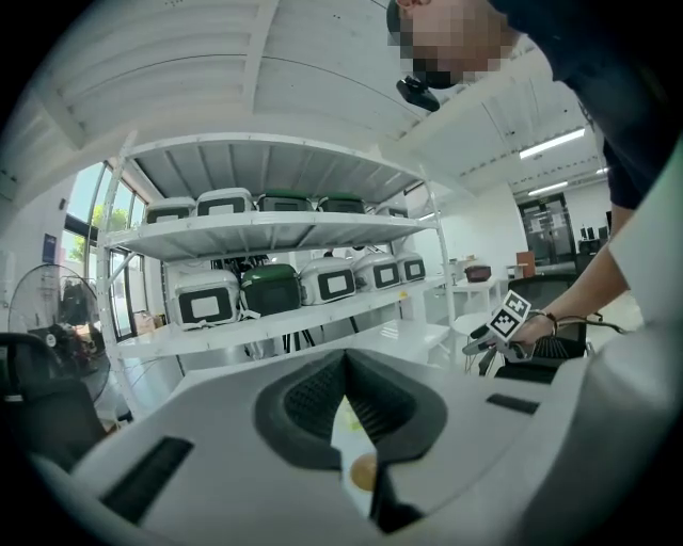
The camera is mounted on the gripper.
| point (237, 198) vs point (474, 244) closest | Point (237, 198). |
| farther target (point (363, 226), point (294, 186)) | Point (294, 186). |
| point (386, 326) depth | 143.3 cm. |
| point (286, 147) z-depth | 67.4 cm. |
| dist point (386, 326) to point (474, 244) | 388.7 cm. |
| 3D distance between point (294, 186) and point (286, 147) | 38.8 cm. |
